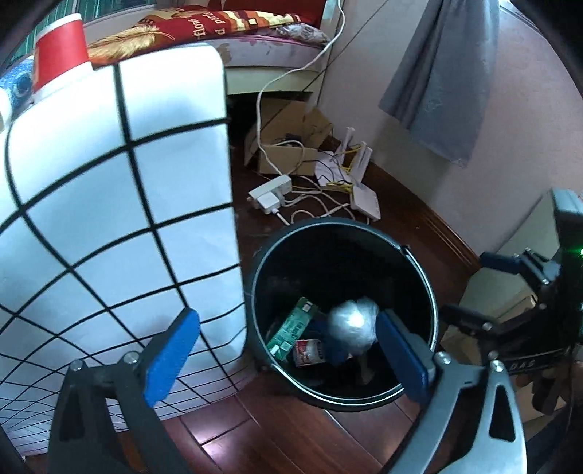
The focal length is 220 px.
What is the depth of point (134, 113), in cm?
4.9
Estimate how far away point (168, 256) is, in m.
0.10
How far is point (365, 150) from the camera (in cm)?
66.1
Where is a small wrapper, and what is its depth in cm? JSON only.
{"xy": [309, 352], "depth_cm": 38.5}
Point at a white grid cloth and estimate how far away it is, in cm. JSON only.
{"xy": [109, 204], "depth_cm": 6.2}
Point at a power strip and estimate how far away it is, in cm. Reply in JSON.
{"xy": [267, 188], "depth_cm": 61.3}
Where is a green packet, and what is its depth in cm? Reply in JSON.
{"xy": [291, 328], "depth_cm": 38.6}
